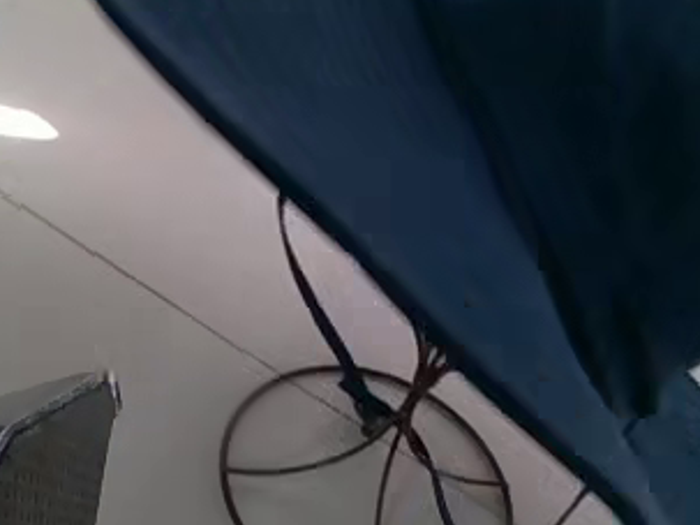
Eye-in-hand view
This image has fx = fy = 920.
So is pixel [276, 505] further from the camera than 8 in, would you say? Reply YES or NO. YES
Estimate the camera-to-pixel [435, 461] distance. That's 19 in.
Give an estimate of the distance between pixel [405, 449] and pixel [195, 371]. I get 5 in.
